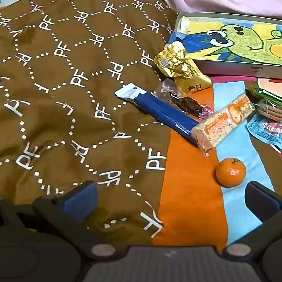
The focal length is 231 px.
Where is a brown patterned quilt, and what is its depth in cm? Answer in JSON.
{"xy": [29, 98], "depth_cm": 24.2}
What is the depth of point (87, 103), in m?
0.339
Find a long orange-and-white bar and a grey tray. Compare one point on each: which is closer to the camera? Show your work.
Long orange-and-white bar: pixel (223, 125), depth ≈ 32.6 cm
Grey tray: pixel (265, 72), depth ≈ 41.0 cm
Depths: 32.6 < 41.0
Closer to the camera: long orange-and-white bar
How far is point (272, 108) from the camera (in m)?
0.354
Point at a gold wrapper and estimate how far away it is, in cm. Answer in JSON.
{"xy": [178, 65], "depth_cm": 41.0}
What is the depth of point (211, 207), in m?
0.243
